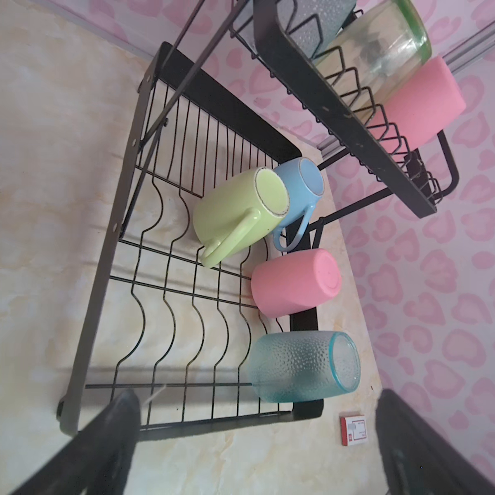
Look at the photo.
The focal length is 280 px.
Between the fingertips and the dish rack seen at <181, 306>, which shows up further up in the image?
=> The dish rack seen at <181, 306>.
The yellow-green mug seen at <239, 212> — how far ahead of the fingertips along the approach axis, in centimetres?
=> 22.6
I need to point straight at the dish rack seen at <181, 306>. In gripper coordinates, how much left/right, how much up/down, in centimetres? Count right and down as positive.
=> -8.6, 11.2
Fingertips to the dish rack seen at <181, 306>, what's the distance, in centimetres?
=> 23.8
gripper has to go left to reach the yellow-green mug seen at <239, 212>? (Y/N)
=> Y.
